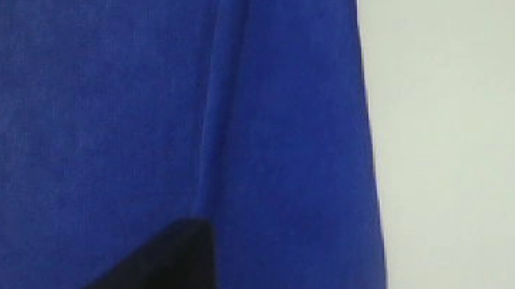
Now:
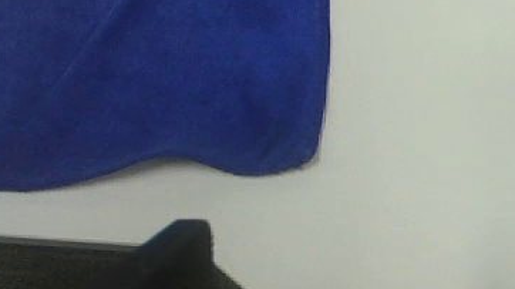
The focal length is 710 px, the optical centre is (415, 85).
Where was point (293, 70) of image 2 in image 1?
[355, 288]
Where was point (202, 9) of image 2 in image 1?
[264, 226]
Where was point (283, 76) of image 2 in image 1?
out of view
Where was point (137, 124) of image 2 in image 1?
out of view
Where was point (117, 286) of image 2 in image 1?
on the gripper
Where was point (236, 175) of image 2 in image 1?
out of view
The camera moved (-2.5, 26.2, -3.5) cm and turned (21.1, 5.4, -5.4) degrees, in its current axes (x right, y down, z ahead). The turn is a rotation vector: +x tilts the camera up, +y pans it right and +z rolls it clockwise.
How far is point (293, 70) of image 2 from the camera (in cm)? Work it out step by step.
In image 1: (355, 288)
Lens distortion: small
Corrected for the turn = (355, 288) rotated by (-21.1, -5.4, 5.4) degrees = (229, 615)
Shift in y = 615 - 70 = 545 px
Pixels from centre = 615 - 85 = 530 px
Depth = (focal length * move down - pixels from centre * move ahead) / shift = (710 * 26.2 - 530 * (-3.5)) / 545 = (18602 - (-1855)) / 545 = 20457 / 545 = 37.5 cm
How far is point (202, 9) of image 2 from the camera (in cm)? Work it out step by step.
In image 1: (264, 226)
Lens distortion: small
Corrected for the turn = (264, 226) rotated by (-21.1, -5.4, 5.4) degrees = (132, 521)
Shift in y = 521 - 9 = 512 px
Pixels from centre = 521 - 85 = 436 px
Depth = (focal length * move down - pixels from centre * move ahead) / shift = (710 * 26.2 - 436 * (-3.5)) / 512 = (18602 - (-1526)) / 512 = 20128 / 512 = 39.3 cm
